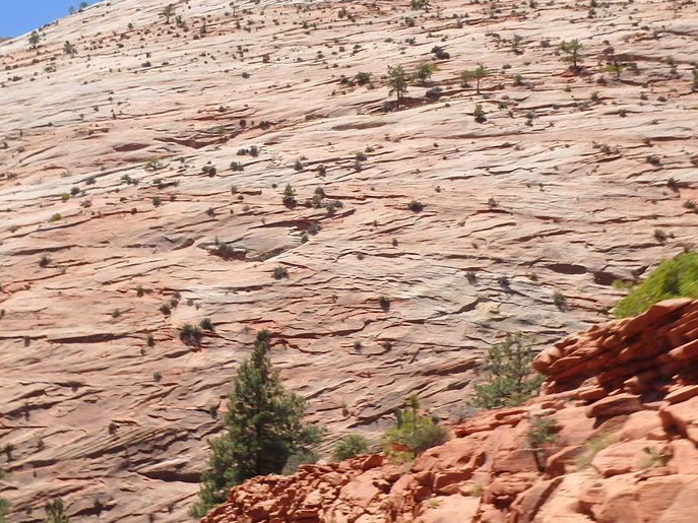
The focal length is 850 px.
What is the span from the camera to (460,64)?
59170mm

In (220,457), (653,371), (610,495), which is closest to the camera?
(610,495)

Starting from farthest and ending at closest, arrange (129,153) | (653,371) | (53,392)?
(129,153) > (53,392) > (653,371)

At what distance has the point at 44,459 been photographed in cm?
3132

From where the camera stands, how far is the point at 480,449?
11754mm

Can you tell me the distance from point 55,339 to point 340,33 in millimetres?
43516

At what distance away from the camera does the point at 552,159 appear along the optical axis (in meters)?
44.6

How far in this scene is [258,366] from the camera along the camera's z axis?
27.2 m

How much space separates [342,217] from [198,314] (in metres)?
9.24

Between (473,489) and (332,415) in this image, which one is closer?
(473,489)

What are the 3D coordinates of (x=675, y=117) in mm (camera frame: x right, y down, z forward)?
(17657, -7821, 47142)

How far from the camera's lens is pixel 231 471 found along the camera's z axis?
26.7 metres

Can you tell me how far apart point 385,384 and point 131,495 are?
1009cm

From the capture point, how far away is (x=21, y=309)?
39.0 meters

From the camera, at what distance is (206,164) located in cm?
5011

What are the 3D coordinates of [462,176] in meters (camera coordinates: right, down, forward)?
(5.84, -4.39, 44.20)

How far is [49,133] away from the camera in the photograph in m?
58.7

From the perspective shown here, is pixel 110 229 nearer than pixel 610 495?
No

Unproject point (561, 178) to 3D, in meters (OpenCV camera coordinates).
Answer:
(10.54, -4.14, 42.94)

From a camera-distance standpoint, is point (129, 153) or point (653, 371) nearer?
point (653, 371)

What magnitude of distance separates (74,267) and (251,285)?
9770mm

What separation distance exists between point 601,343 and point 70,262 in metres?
36.1

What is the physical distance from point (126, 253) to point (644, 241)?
24405mm
